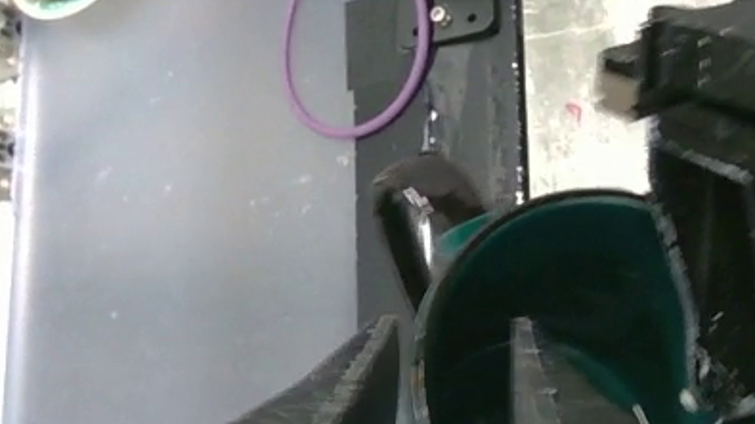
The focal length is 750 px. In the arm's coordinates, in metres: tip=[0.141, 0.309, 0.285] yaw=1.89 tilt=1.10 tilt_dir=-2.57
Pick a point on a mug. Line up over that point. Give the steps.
Mug: pixel (576, 260)
Going straight down, the gripper lands at: (451, 339)
Offset right in the picture: about 0.014 m
Offset up in the picture: about 0.020 m
Picture right, in the arm's axes = (cos(yaw), sin(yaw)) = (cos(1.89), sin(1.89)) = (-0.314, 0.949)
Picture up, in the arm's axes = (-sin(yaw), cos(yaw)) = (-0.949, -0.314)
Move = offset right * picture right + offset up * picture up = 0.014 * (-0.314, 0.949) + 0.020 * (-0.949, -0.314) = (-0.023, 0.007) m
Target = tip + move = (0.141, 0.309) + (-0.023, 0.007) = (0.118, 0.316) m
Distance to move = sqrt((-0.023)^2 + 0.007^2) = 0.024 m
Lined up before the move (within 0.02 m)? 0.024 >= 0.02, so no
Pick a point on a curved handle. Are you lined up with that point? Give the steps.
Curved handle: pixel (429, 197)
Going straight down, the gripper lands at: (451, 339)
Offset right in the picture: about -0.014 m
Offset up in the picture: about 0.033 m
Picture right, in the arm's axes = (cos(yaw), sin(yaw)) = (cos(1.89), sin(1.89)) = (-0.314, 0.949)
Picture up, in the arm's axes = (-sin(yaw), cos(yaw)) = (-0.949, -0.314)
Move = offset right * picture right + offset up * picture up = -0.014 * (-0.314, 0.949) + 0.033 * (-0.949, -0.314) = (-0.027, -0.024) m
Target = tip + move = (0.141, 0.309) + (-0.027, -0.024) = (0.114, 0.285) m
Distance to move = sqrt((-0.027)^2 + (-0.024)^2) = 0.036 m
Lined up (within 0.02 m)? 0.036 >= 0.02, so no
